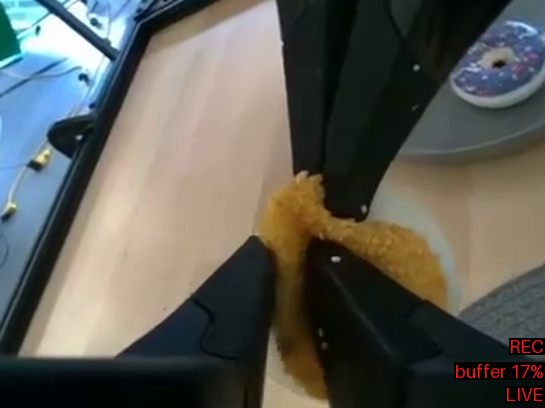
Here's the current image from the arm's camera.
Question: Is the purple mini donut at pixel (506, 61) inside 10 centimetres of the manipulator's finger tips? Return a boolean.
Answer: False

